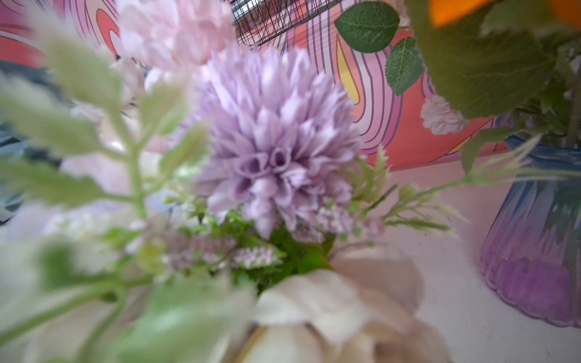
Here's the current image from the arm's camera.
Query: The surface at (361, 112) and the surface at (431, 298): which one is nearer to the camera?
Result: surface at (431, 298)
Query: Given the surface at (415, 141) and the surface at (515, 276), return the one closer to the camera.
Result: surface at (515, 276)
Query: Does the camera see the surface at (503, 302) from a shorter distance than the surface at (399, 65)? True or false?
Result: false
Query: What's the depth of the surface at (422, 309) in this frame, in inches? A rough figure will do. Leave out the unit.
Result: 11
Query: The surface at (415, 141) from the surface at (431, 298), distance, in inches? A rough figure will do. Leave out the unit.
Result: 14
Query: What's the spatial distance between the surface at (399, 65) and the surface at (503, 302), in inches? A rough figure will do. Leave out the unit.
Result: 12
